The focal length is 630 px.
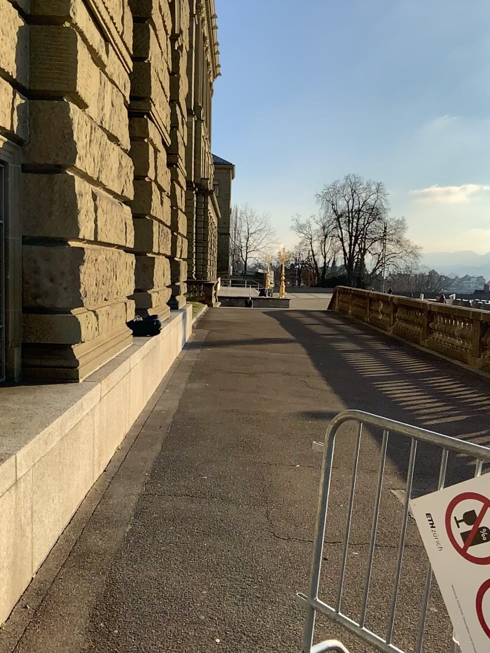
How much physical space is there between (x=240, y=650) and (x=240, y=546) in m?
0.95

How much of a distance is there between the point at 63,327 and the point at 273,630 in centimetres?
268

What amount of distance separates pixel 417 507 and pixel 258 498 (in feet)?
7.62

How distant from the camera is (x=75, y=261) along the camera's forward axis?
4.67 metres

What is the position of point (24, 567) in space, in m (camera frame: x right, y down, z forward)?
(-1.01, 1.10, 2.92)

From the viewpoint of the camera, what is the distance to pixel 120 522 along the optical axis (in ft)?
12.7

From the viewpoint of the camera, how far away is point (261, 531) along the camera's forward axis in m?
3.84

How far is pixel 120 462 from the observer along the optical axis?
16.1 ft

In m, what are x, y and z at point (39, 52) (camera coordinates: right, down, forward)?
(-1.42, -1.90, 4.39)

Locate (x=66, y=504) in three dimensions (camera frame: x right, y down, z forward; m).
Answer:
(-0.97, 0.96, 3.46)

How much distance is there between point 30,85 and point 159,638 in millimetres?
3604

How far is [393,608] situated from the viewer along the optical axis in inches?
122

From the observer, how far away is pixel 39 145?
4.50m

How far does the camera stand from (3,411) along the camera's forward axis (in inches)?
126

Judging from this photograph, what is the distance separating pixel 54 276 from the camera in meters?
4.59

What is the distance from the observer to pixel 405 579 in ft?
10.9
